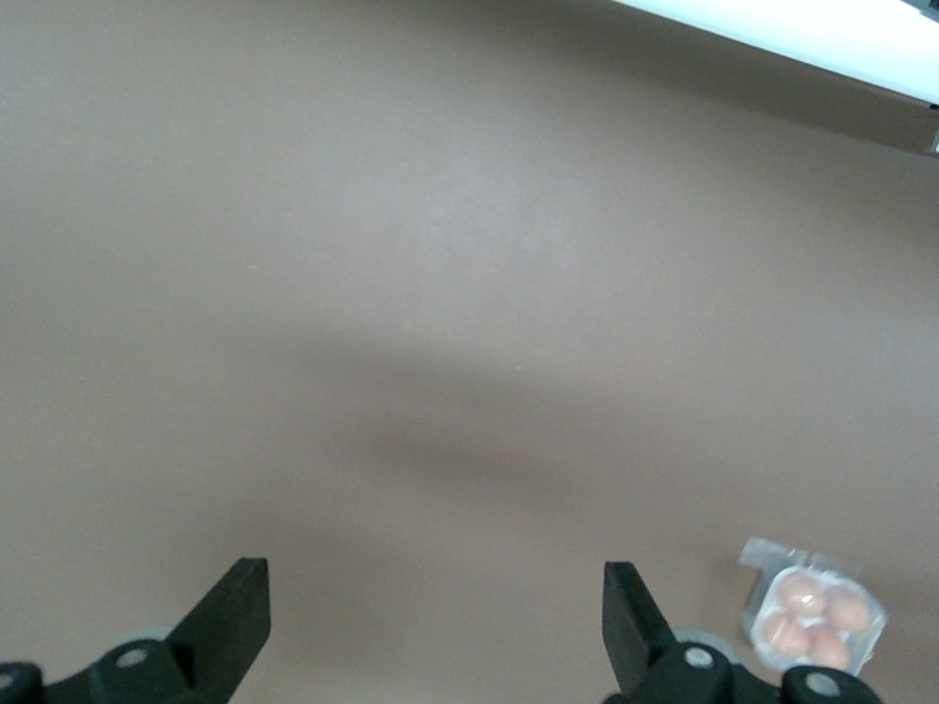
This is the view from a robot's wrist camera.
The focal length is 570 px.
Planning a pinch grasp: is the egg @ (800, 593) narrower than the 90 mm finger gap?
yes
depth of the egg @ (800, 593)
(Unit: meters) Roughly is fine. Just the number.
0.56
